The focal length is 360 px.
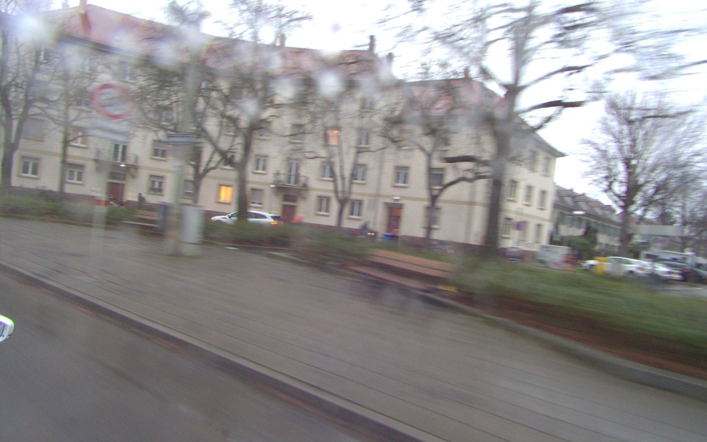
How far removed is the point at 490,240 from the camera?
449 inches

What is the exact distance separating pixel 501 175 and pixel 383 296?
6533 mm

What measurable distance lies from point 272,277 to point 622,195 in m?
48.3

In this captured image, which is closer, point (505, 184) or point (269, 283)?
point (269, 283)

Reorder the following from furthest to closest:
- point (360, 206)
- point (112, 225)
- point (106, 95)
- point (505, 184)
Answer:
point (360, 206) > point (112, 225) > point (505, 184) > point (106, 95)

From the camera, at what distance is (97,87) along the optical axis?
238 inches

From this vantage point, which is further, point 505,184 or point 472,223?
point 472,223

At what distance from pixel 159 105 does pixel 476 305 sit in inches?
261

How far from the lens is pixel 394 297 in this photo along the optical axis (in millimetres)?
7086

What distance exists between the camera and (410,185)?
29.9 m

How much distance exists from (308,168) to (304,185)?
1.72 metres

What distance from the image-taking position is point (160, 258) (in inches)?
345

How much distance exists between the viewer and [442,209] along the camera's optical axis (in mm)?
28605

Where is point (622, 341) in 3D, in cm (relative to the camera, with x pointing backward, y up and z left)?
(-467, -137, -344)

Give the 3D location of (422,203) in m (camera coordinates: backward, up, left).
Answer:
(-29.40, 2.15, -5.43)

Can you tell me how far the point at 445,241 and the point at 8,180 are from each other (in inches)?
1280

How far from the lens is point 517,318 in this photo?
572 cm

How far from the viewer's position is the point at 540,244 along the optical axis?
92.6 feet

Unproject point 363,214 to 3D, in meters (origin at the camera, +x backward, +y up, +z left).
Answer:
(-31.34, 1.34, -0.77)

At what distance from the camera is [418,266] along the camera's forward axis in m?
6.78

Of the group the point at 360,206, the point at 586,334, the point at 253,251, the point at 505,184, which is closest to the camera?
the point at 586,334

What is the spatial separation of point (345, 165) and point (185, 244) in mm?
23622

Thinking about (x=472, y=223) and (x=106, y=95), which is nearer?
(x=106, y=95)
